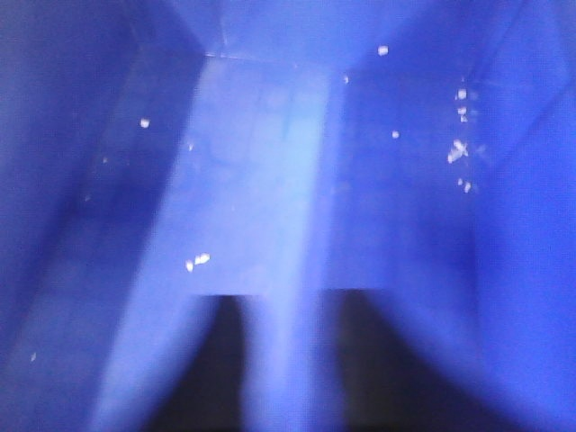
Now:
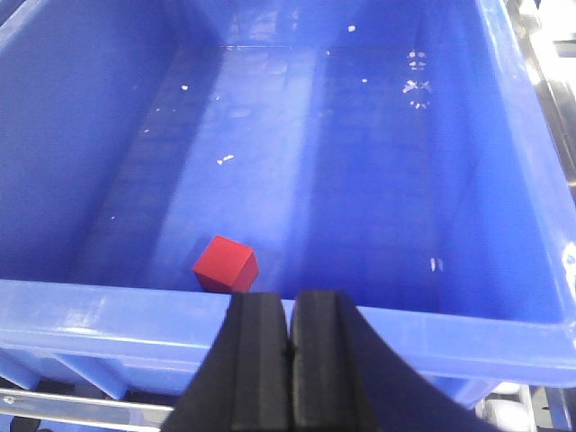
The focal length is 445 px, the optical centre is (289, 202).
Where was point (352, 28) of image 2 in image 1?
[384, 50]
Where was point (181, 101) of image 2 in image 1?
[139, 146]
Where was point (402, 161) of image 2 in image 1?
[444, 287]
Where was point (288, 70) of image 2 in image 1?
[291, 105]
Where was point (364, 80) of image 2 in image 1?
[395, 134]
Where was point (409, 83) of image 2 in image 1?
[456, 145]
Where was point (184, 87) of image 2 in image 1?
[145, 123]
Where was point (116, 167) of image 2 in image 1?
[39, 269]
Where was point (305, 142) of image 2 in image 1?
[311, 239]
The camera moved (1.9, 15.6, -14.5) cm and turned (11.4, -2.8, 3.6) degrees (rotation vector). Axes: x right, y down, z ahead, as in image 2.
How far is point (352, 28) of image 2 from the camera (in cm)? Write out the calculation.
In image 1: (384, 50)
Lens distortion: small
With the camera's turn undone = (384, 50) rotated by (-11.4, 2.8, -3.6) degrees = (395, 137)
Disparity in y = 137 − 28 = 109 px
Pixels from centre = 137 − 202 = -65 px
Depth = (focal length × move down − pixels from centre × move ahead) / disparity = (445 × 15.6 − (-65) × (-14.5)) / 109 = (6942 − 942.5) / 109 = 5999.5 / 109 = 55.0 cm
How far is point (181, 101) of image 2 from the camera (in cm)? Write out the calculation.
In image 1: (139, 146)
Lens distortion: small
With the camera's turn undone = (139, 146) rotated by (-11.4, 2.8, -3.6) degrees = (163, 244)
Disparity in y = 244 − 101 = 143 px
Pixels from centre = 244 − 202 = 42 px
Depth = (focal length × move down − pixels from centre × move ahead) / disparity = (445 × 15.6 − 42 × (-14.5)) / 143 = (6942 − (-609)) / 143 = 7551 / 143 = 52.8 cm
